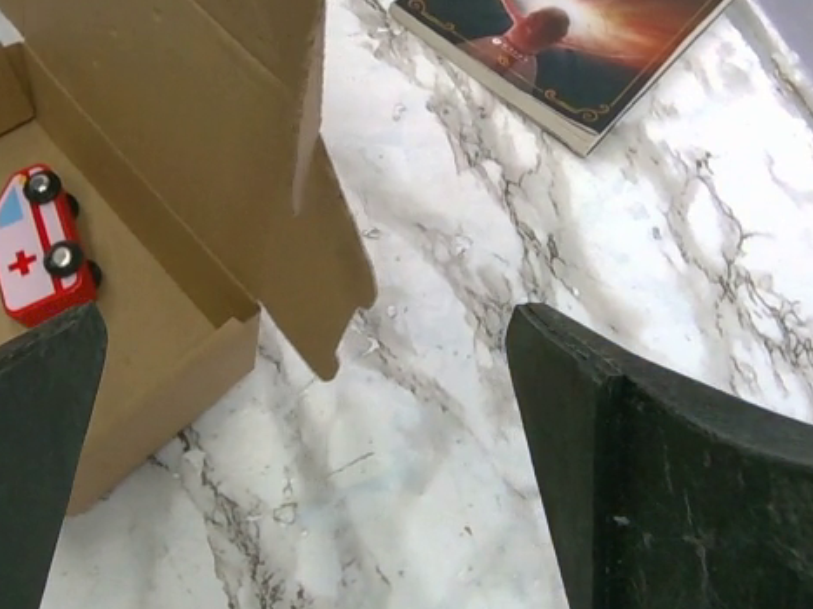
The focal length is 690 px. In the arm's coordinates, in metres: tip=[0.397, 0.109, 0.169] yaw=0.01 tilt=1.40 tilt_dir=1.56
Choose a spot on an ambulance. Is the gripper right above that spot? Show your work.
Ambulance: at (28, 239)
Spot straight below the gripper: (269, 461)
Gap right in the image ≈ -0.106 m
Gap up in the image ≈ 0.086 m
Image right, in the arm's axes = (cos(yaw), sin(yaw)) = (cos(0.01), sin(0.01)) = (1.000, 0.010)
Image up, in the arm's axes = (-sin(yaw), cos(yaw)) = (-0.010, 1.000)
Move = gap right × image right + gap up × image up = -0.106 × (1.000, 0.010) + 0.086 × (-0.010, 1.000) = (-0.107, 0.085) m
Goal = tip + move = (0.397, 0.109) + (-0.107, 0.085) = (0.290, 0.194) m
Length of the move = √((-0.107)² + 0.085²) = 0.137 m
Lined up (within 0.02 m)? 0.137 ≥ 0.02, so no
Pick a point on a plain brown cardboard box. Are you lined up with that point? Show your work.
Plain brown cardboard box: at (161, 80)
Spot straight below the gripper: (269, 461)
Gap right in the image ≈ -0.047 m
Gap up in the image ≈ 0.109 m
Image right, in the arm's axes = (cos(yaw), sin(yaw)) = (cos(0.01), sin(0.01)) = (1.000, 0.010)
Image up, in the arm's axes = (-sin(yaw), cos(yaw)) = (-0.010, 1.000)
Move = gap right × image right + gap up × image up = -0.047 × (1.000, 0.010) + 0.109 × (-0.010, 1.000) = (-0.048, 0.109) m
Goal = tip + move = (0.397, 0.109) + (-0.048, 0.109) = (0.349, 0.218) m
Length of the move = √((-0.048)² + 0.109²) = 0.119 m
Lined up (within 0.02 m)? 0.119 ≥ 0.02, so no
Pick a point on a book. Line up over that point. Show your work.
Book: at (570, 7)
Spot straight below the gripper: (269, 461)
Gap right in the image ≈ 0.176 m
Gap up in the image ≈ 0.266 m
Image right, in the arm's axes = (cos(yaw), sin(yaw)) = (cos(0.01), sin(0.01)) = (1.000, 0.010)
Image up, in the arm's axes = (-sin(yaw), cos(yaw)) = (-0.010, 1.000)
Move = gap right × image right + gap up × image up = 0.176 × (1.000, 0.010) + 0.266 × (-0.010, 1.000) = (0.173, 0.268) m
Goal = tip + move = (0.397, 0.109) + (0.173, 0.268) = (0.570, 0.377) m
Length of the move = √(0.173² + 0.268²) = 0.319 m
Lined up already (within 0.02 m)? 0.319 ≥ 0.02, so no
